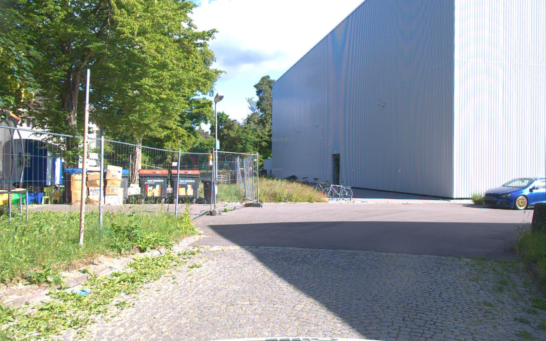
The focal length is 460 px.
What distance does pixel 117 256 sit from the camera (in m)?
7.65

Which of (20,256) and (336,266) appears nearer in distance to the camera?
(20,256)

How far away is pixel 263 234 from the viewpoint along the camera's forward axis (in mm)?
10610

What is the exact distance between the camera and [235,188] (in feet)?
81.9

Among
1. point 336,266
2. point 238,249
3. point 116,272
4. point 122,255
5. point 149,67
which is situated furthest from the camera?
point 149,67

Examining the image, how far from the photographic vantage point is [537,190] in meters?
20.2

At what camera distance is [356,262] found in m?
7.57

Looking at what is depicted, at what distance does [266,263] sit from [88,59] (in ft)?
51.9

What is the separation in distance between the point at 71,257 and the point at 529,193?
19.3 meters

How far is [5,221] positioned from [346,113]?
32775 millimetres

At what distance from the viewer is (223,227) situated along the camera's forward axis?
12296 millimetres

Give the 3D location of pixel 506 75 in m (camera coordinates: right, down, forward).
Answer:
(12.64, -4.87, 25.37)

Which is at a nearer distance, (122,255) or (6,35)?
(6,35)

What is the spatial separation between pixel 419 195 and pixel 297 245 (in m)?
20.4

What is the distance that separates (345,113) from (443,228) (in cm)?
2911

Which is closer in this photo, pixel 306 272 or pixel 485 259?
pixel 306 272

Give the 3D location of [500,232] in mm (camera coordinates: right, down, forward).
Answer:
(5798, 1608, 11933)

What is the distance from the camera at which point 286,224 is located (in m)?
12.6

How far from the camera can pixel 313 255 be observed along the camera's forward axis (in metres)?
8.05

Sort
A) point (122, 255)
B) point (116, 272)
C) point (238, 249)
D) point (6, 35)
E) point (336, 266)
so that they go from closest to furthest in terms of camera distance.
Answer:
point (6, 35) < point (116, 272) < point (336, 266) < point (122, 255) < point (238, 249)

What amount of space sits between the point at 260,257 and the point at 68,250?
119 inches

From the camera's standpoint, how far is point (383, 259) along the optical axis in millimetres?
7743

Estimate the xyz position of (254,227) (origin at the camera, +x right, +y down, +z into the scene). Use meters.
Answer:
(-0.60, 1.49, 12.03)
